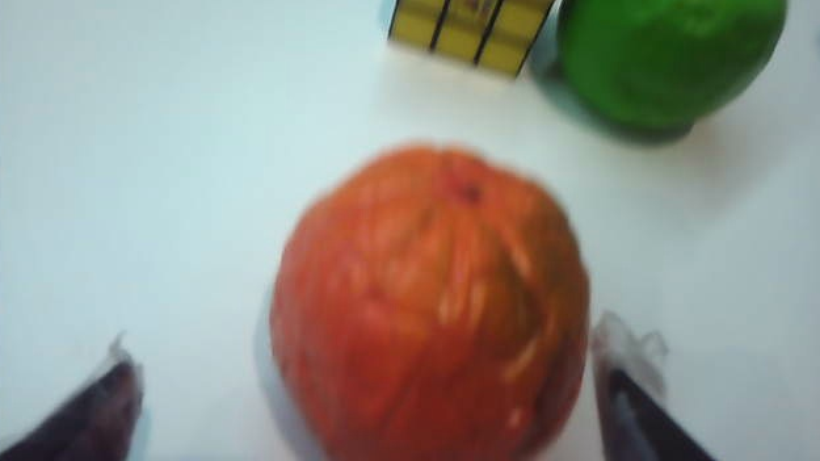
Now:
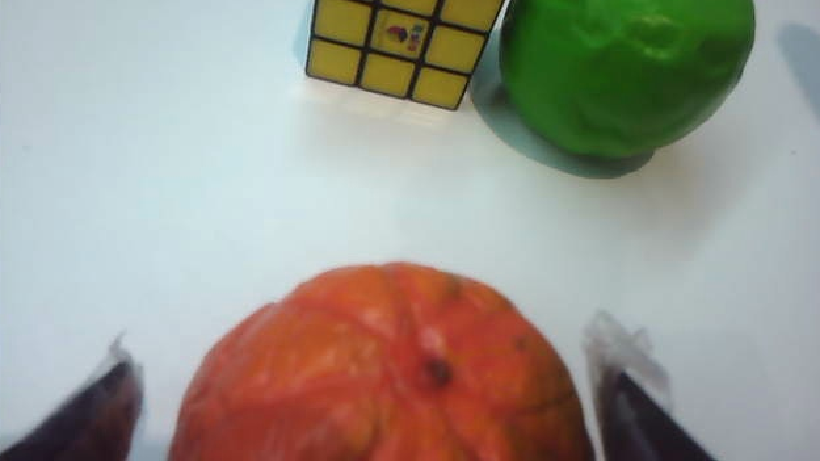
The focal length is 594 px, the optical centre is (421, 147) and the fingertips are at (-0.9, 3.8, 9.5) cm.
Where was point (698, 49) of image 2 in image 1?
[733, 26]
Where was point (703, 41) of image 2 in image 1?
[738, 19]
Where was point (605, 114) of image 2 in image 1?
[647, 83]
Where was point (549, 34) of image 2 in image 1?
[603, 9]
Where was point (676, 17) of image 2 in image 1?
out of view
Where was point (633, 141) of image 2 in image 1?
[671, 110]
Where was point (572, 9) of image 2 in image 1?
out of view
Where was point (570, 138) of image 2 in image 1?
[614, 106]
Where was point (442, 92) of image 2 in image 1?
[505, 59]
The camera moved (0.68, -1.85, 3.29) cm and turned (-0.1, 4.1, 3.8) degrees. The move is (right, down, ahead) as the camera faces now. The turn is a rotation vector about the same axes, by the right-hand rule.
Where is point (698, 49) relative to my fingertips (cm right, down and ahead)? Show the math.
Same point in image 1: (733, 26)
Lens distortion: small
Corrected for the turn = (733, 26) rotated by (0.1, -4.1, -3.8) degrees = (672, 11)
Parallax in y = 11 − 49 = -38 px
Pixels from centre = 11 − 147 = -136 px
Depth = (focal length × move down − pixels from centre × move ahead) / parallax = (594 × (-1.85) − (-136) × 3.29) / (-38) = (-1098.9 − (-447.44)) / (-38) = -651.46 / (-38) = 17.1 cm
Right of the camera = (x − centre x) × depth / focal length = (698 − 421) × 17.1 / 594 = 8.0 cm
Down from the camera = (y − centre y) × depth / focal length = (49 − 147) × 17.1 / 594 = -2.8 cm
From the fingertips = (right, down, depth) − fingertips = (8.0, -2.8, 17.1) − (-0.9, 3.8, 9.5) = (8.9, -6.6, 7.6) cm
Between the fingers? no
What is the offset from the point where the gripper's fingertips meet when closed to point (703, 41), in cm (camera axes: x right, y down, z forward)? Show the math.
Same point in image 1: (738, 19)
Lens distortion: small
Corrected for the turn = (738, 19) rotated by (0.1, -4.1, -3.8) degrees = (677, 4)
Parallax in y = 4 − 41 = -37 px
Pixels from centre = 4 − 147 = -143 px
Depth = (focal length × move down − pixels from centre × move ahead) / parallax = (594 × (-1.85) − (-143) × 3.29) / (-37) = (-1098.9 − (-470.47)) / (-37) = -628.43 / (-37) = 17.0 cm
Right of the camera = (x − centre x) × depth / focal length = (703 − 421) × 17.0 / 594 = 8.1 cm
Down from the camera = (y − centre y) × depth / focal length = (41 − 147) × 17.0 / 594 = -3.0 cm
From the fingertips = (right, down, depth) − fingertips = (8.1, -3.0, 17.0) − (-0.9, 3.8, 9.5) = (9.0, -6.8, 7.5) cm
Between the fingers? no
